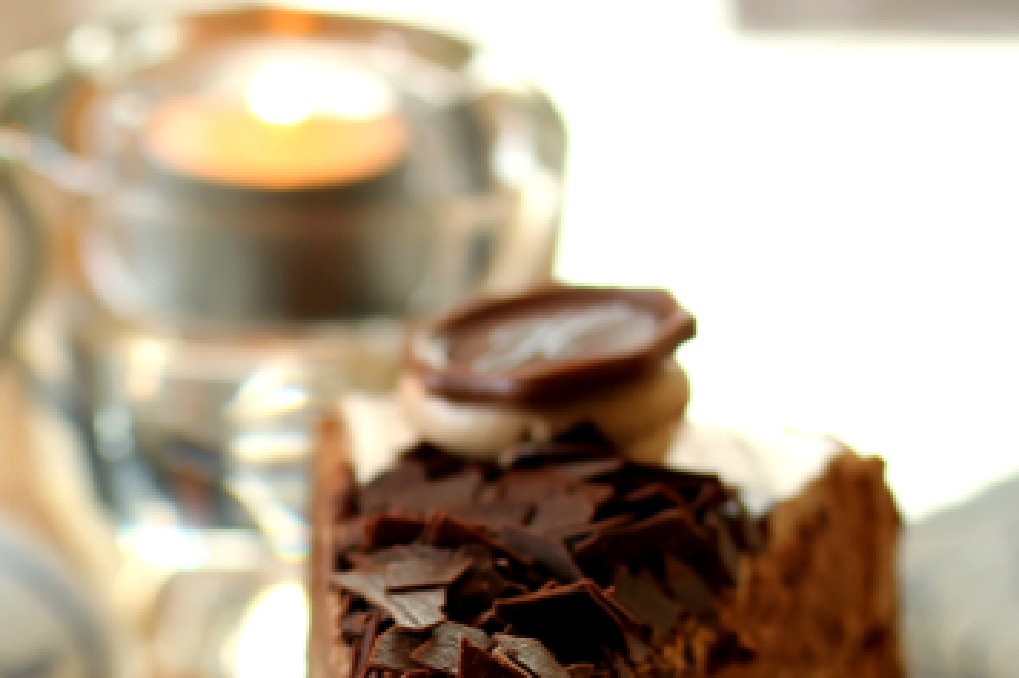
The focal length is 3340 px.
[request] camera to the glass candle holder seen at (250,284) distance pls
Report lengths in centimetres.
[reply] 46.3 centimetres
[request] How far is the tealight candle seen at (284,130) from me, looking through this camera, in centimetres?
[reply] 46.9 centimetres
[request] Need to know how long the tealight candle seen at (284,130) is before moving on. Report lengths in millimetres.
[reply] 36 millimetres
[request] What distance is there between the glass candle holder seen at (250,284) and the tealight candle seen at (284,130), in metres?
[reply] 0.024 metres
